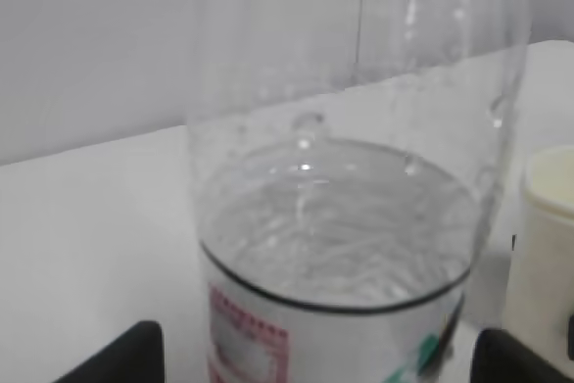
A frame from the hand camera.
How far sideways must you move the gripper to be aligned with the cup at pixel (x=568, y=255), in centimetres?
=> Best guess: 9.7 centimetres right.
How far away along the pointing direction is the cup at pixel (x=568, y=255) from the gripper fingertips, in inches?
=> 2.8 inches.
